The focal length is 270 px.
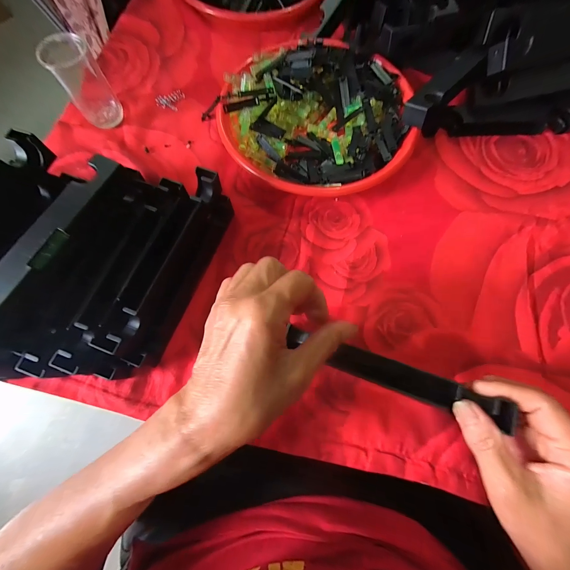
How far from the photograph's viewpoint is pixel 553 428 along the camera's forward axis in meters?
0.18

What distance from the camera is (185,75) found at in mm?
394

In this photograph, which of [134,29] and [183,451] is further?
[134,29]

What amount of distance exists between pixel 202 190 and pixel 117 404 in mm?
233

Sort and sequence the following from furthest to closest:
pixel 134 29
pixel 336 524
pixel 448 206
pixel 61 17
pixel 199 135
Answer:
pixel 61 17 > pixel 134 29 > pixel 199 135 > pixel 448 206 > pixel 336 524

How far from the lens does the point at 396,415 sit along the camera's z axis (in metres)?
0.26

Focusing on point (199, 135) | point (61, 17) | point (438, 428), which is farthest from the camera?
point (61, 17)

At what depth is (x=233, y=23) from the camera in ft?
1.35

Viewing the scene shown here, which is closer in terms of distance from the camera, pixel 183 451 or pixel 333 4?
pixel 183 451

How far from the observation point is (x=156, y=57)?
0.40 meters

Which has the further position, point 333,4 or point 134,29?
point 134,29

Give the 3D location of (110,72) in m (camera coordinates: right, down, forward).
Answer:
(-0.260, -0.316, 0.395)

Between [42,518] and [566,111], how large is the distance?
0.67 m

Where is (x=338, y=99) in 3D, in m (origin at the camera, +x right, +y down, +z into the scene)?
(0.071, -0.249, 0.357)

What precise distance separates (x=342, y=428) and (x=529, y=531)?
0.14 m

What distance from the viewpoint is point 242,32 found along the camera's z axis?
41.2 cm

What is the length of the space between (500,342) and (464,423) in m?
0.13

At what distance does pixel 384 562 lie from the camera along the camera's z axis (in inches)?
8.08

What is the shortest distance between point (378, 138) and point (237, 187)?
0.19 m

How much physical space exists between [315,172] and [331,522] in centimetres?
35.7

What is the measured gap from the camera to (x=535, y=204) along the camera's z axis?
0.33 meters

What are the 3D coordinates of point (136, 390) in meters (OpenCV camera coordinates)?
(-0.148, 0.105, 0.264)

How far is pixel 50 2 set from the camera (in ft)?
1.81
